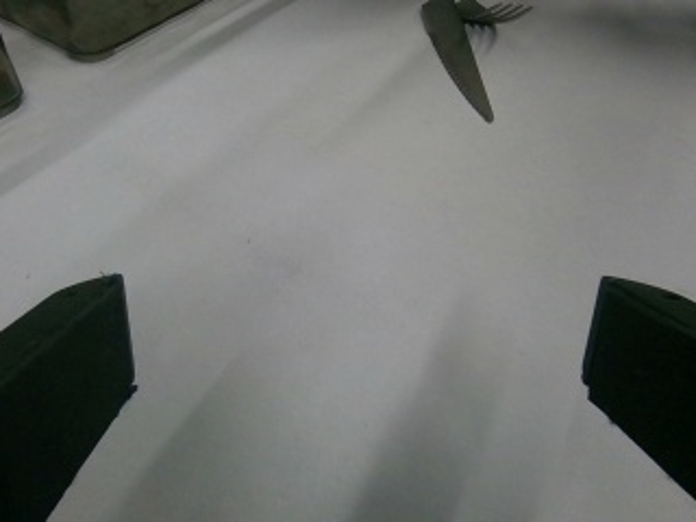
Question: Of the knife at pixel (457, 55) and the point at (301, 366), which one is farther from the camera? Reply in plain English.
Answer: The more distant is the knife at pixel (457, 55).

Question: what is distance of the point at (418, 388) to the camera
Measure in m. No need to be exact. Reply in plain English.
Answer: Looks like 0.13 m.

Question: Depth-wise, the point at (414, 501) or the point at (235, 240): which comes first? Reply in plain English.
Answer: That would be the point at (414, 501).

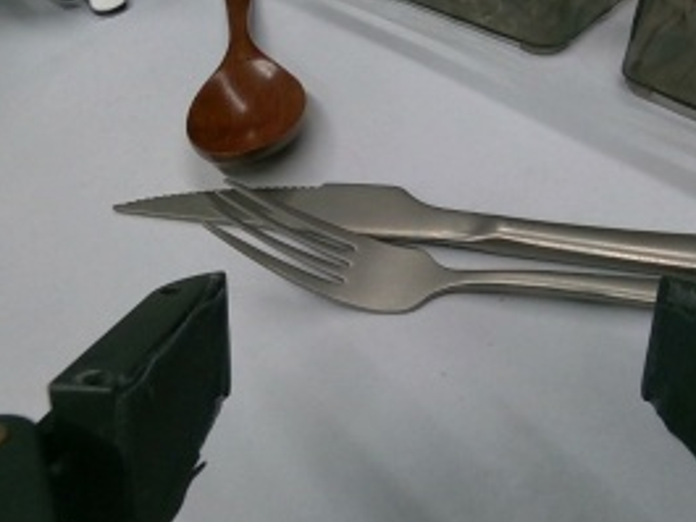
Question: what is distance of the knife at pixel (558, 245) to the camera
Measure in m. No need to be exact. Reply in plain English.
Answer: Looks like 0.15 m.

Question: Depth-wise, the point at (219, 48) or the point at (413, 381): which comes first? Reply in plain English.
Answer: That would be the point at (413, 381).

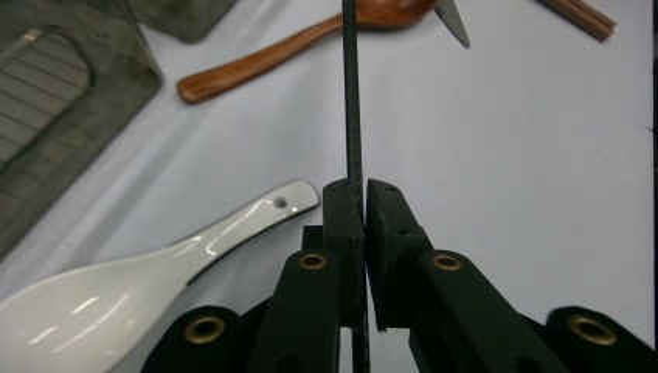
Question: what is distance of the black chopstick at pixel (351, 94) to the camera
Measure in m. No need to be exact. Reply in plain English.
Answer: Looks like 0.12 m.

Question: Depth-wise, the point at (430, 268) or the point at (602, 223): which comes first? Reply in plain English.
Answer: That would be the point at (430, 268).

